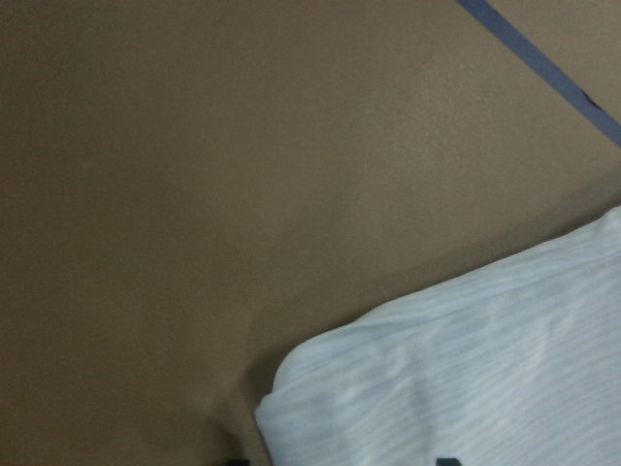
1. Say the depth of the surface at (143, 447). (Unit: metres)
0.136 metres
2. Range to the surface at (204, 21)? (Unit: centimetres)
14.6 centimetres
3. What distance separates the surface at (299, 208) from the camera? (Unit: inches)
6.1 inches
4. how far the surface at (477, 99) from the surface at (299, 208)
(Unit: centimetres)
8.9 centimetres
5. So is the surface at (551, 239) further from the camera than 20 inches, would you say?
Nope
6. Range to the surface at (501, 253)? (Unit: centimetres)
18.5 centimetres
